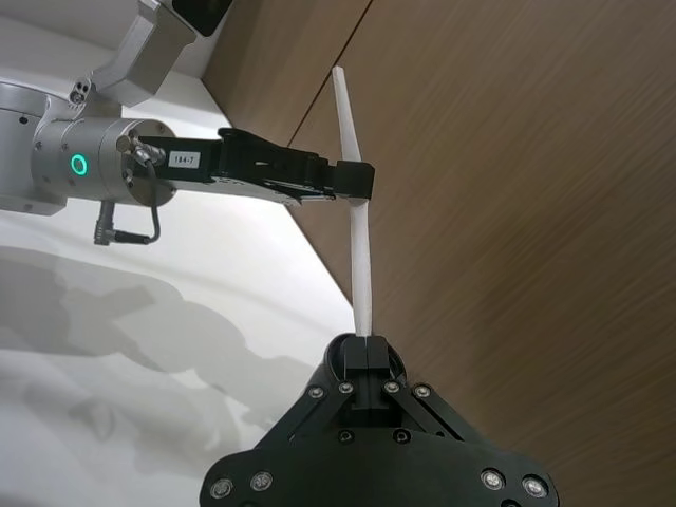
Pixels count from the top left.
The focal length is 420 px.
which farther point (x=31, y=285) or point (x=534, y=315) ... point (x=534, y=315)
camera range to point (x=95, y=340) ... 15 inches
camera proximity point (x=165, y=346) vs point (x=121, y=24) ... point (x=165, y=346)
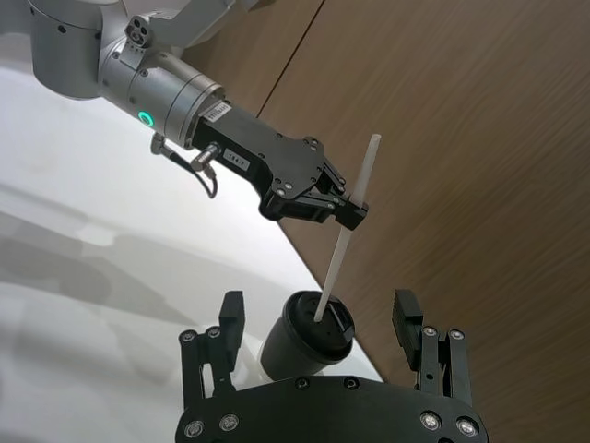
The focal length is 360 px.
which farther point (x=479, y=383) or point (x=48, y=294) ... point (x=479, y=383)
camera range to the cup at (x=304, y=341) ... 15 inches
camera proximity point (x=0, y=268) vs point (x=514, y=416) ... point (x=0, y=268)
